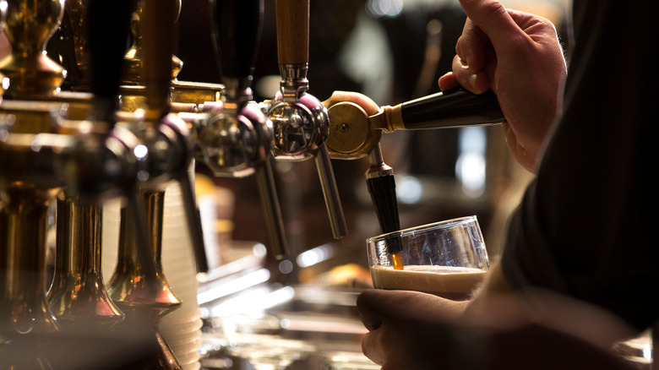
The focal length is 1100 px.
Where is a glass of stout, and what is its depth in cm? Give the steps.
Pixel: (432, 258)
Edges: (368, 262), (487, 254)
Size in pixels = sqrt((487 - 368)^2 + (262 - 254)^2) = 119 px
Real size: about 8.7 cm
Distance = focal length * real size / size in pixels = 1100 * 8.7 / 119 = 80.4 cm
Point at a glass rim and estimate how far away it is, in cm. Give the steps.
Pixel: (423, 228)
Edges: (366, 240), (476, 217)
Size in pixels = sqrt((476 - 366)^2 + (240 - 217)^2) = 112 px
Real size: about 8.4 cm
Distance = focal length * real size / size in pixels = 1100 * 8.4 / 112 = 82.5 cm
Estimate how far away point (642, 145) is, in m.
0.66
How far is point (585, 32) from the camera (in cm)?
67.7
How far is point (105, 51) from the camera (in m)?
0.60
